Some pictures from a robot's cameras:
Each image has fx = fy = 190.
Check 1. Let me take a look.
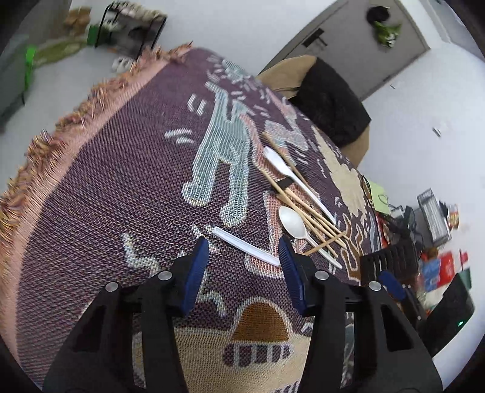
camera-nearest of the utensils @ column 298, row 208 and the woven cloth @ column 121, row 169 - the woven cloth
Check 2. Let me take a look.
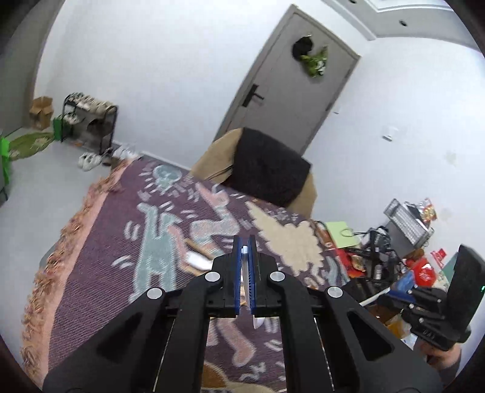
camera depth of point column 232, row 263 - 9.6 centimeters
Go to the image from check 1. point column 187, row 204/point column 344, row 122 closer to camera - point column 187, row 204
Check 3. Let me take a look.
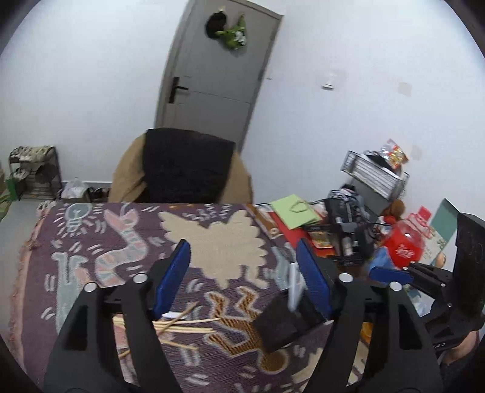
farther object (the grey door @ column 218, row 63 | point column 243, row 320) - the grey door @ column 218, row 63
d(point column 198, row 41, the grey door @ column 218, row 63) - 27.9 centimeters
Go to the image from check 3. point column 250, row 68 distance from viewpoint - 141.6 centimeters
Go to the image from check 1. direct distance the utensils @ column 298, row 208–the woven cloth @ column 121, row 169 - 20.7 centimeters
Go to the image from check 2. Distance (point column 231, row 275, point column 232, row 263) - 1.1 centimeters
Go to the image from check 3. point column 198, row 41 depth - 110.8 centimeters
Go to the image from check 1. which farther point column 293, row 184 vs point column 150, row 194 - point column 293, row 184
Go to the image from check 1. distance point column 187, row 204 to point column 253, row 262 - 8.2 centimeters
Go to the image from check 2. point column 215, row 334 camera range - 21.5 centimeters
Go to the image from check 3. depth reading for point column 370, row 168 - 56.9 centimeters
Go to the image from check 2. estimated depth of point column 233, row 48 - 120.9 centimeters
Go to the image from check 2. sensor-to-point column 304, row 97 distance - 151.5 centimeters
